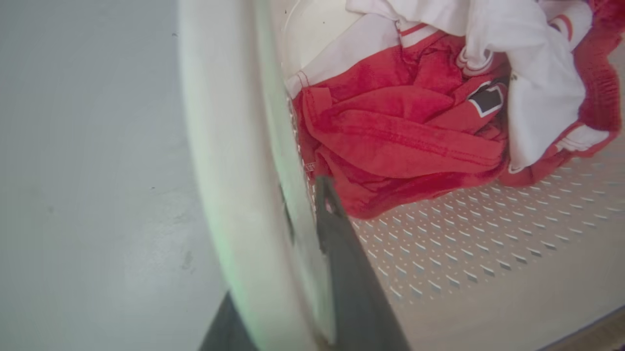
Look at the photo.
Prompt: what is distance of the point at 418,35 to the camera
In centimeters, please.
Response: 19

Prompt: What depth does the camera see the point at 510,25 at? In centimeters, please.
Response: 15

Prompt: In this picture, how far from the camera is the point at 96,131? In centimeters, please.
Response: 20

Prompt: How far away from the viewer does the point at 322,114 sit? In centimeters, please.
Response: 20

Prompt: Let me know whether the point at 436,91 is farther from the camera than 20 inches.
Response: no

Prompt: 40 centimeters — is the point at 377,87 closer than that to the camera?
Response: yes

